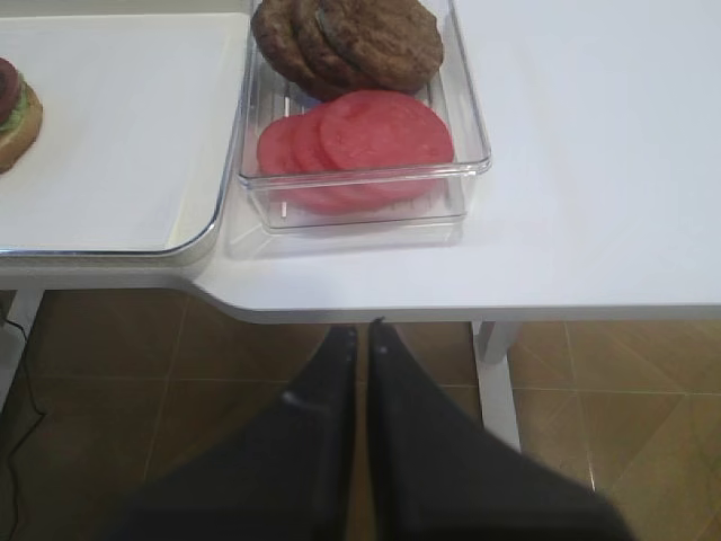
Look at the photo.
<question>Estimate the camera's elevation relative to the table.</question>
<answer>26.5 cm</answer>
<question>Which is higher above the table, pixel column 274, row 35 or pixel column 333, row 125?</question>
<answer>Pixel column 274, row 35</answer>
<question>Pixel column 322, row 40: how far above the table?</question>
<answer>5.2 cm</answer>
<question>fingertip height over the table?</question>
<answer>14.7 cm</answer>
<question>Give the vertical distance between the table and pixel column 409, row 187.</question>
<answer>2.8 cm</answer>
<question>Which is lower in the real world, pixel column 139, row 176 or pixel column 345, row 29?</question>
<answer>Pixel column 139, row 176</answer>
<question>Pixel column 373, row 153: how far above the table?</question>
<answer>2.8 cm</answer>
